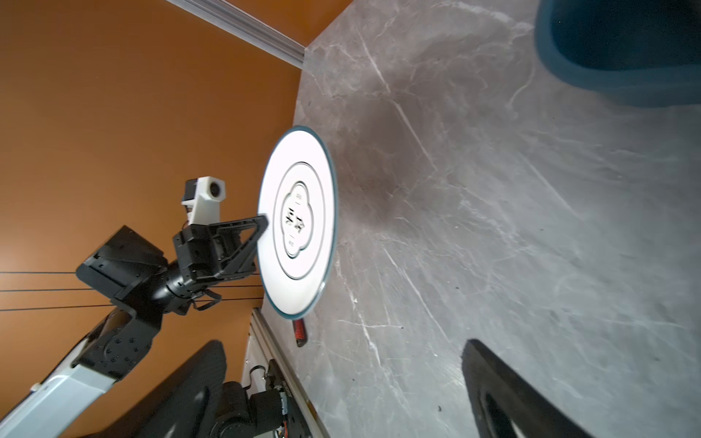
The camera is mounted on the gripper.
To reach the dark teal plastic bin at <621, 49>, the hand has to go right.
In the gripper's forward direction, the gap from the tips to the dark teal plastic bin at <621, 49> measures 12.3 centimetres.
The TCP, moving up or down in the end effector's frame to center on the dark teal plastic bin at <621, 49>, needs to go 10.4 centimetres up.
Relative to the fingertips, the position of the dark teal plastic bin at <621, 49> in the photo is higher.
